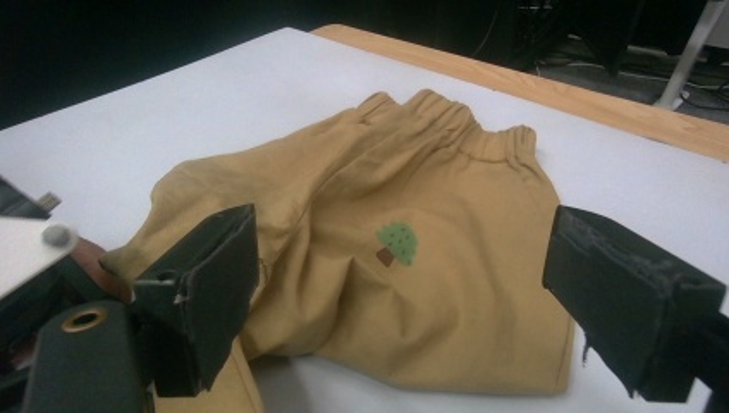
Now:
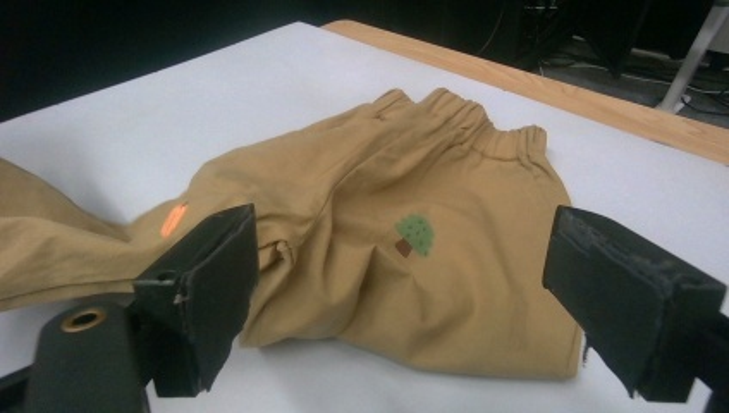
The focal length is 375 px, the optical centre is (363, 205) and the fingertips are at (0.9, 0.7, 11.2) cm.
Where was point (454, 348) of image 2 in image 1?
[437, 363]
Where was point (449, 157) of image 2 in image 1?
[435, 160]
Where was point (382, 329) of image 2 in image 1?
[361, 344]
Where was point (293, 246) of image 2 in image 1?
[267, 263]
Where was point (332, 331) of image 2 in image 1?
[310, 346]
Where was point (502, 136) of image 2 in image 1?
[490, 138]
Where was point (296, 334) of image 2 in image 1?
[272, 351]
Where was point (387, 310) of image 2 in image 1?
[366, 324]
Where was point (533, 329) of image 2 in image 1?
[521, 341]
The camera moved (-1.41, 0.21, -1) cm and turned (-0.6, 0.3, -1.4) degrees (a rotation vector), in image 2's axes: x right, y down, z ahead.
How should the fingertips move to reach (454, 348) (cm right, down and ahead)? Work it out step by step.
Same point in image 1: (437, 363)
Lens distortion: small
Without the rotation = (437, 363) rotated by (0.6, -0.3, 1.4) degrees = (431, 360)
Parallax in x = 431 − 454 = -23 px
Pixels from centre = 431 − 363 = 68 px
Depth = (focal length × move right − pixels from centre × move ahead) / parallax = (375 × (-1.41) − 68 × (-1)) / (-23) = (-528.75 − (-68)) / (-23) = -460.75 / (-23) = 20.0 cm
Right of the camera = (x − centre x) × depth / focal length = (454 − 363) × 20.0 / 375 = 4.9 cm
Down from the camera = (y − centre y) × depth / focal length = (348 − 205) × 20.0 / 375 = 7.6 cm
From the fingertips = (right, down, depth) − fingertips = (4.9, 7.6, 20.0) − (0.9, 0.7, 11.2) = (4.0, 6.9, 8.8) cm
Is that point where the fingertips would close? no
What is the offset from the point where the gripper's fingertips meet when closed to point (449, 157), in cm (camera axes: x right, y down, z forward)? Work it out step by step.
Same point in image 1: (435, 160)
Lens distortion: small
Without the rotation = (435, 160) rotated by (0.6, -0.3, 1.4) degrees = (434, 158)
Parallax in x = 434 − 449 = -15 px
Pixels from centre = 434 − 363 = 71 px
Depth = (focal length × move right − pixels from centre × move ahead) / parallax = (375 × (-1.41) − 71 × (-1)) / (-15) = (-528.75 − (-71)) / (-15) = -457.75 / (-15) = 30.5 cm
Right of the camera = (x − centre x) × depth / focal length = (449 − 363) × 30.5 / 375 = 7.0 cm
Down from the camera = (y − centre y) × depth / focal length = (157 − 205) × 30.5 / 375 = -3.9 cm
From the fingertips = (right, down, depth) − fingertips = (7.0, -3.9, 30.5) − (0.9, 0.7, 11.2) = (6.1, -4.6, 19.3) cm
Is that point where the fingertips would close? no
